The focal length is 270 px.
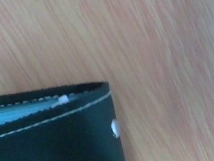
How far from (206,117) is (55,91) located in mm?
70

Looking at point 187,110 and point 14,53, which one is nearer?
point 14,53

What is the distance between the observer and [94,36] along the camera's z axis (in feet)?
0.366

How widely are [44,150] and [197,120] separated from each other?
73 millimetres

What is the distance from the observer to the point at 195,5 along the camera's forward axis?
121mm

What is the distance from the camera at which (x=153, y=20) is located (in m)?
0.117

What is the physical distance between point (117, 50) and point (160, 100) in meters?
0.029

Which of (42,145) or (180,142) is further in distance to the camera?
(180,142)

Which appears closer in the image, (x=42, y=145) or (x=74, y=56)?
(x=42, y=145)

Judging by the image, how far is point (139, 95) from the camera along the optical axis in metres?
0.119

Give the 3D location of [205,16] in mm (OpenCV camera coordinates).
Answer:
(41, -27, 123)

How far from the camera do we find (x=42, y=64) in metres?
0.107

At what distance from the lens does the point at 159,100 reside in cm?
12.1

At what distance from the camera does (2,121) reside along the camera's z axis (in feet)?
0.296

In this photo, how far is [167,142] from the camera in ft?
0.406

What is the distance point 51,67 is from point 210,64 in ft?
0.230

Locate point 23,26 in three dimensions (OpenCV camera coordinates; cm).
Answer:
(-3.3, -2.1, 10.4)

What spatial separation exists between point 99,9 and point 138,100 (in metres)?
0.042

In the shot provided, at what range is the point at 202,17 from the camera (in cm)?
12.3

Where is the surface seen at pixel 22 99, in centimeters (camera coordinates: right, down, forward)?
(-3.2, 0.7, 10.1)
